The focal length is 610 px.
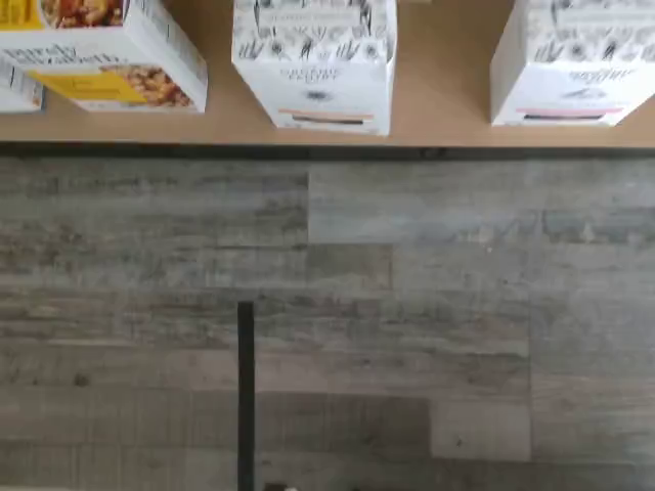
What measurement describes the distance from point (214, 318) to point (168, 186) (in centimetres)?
16.6

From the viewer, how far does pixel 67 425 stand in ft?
2.377

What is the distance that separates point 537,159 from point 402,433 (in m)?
0.339

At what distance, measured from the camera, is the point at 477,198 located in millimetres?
694

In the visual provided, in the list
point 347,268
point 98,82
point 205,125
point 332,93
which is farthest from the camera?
point 347,268

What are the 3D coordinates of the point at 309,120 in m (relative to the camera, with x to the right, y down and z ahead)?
(-0.026, -0.134, 0.608)

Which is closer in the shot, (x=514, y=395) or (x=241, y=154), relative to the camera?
(x=514, y=395)

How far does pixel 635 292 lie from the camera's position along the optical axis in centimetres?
66.8

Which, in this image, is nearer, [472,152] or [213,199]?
[472,152]

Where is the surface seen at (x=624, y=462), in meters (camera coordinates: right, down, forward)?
(0.304, 0.217, 0.655)

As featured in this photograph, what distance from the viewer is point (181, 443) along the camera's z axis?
2.324ft

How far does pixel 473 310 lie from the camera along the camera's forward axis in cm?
68.4

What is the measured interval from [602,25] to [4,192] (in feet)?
2.210

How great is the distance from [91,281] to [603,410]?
1.947 feet

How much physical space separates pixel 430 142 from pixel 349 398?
29.4 cm

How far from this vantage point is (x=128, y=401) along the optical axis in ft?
2.358

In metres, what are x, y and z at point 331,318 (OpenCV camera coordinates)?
(-0.006, 0.070, 0.700)

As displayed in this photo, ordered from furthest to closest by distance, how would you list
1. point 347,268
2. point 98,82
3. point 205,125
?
point 347,268 > point 205,125 > point 98,82

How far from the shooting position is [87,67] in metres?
0.531

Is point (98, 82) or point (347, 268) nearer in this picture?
point (98, 82)

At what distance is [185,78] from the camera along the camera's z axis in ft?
1.944

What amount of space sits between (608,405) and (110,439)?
556 mm

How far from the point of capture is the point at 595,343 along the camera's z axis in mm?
667
